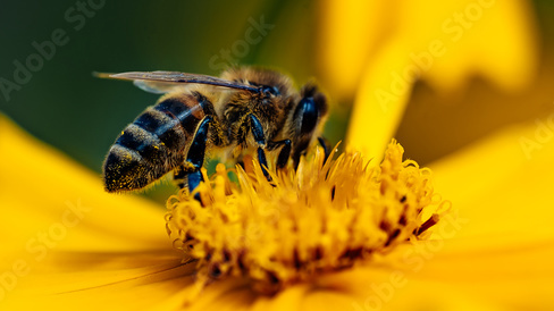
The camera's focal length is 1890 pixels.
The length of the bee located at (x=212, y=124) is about 12 millimeters.
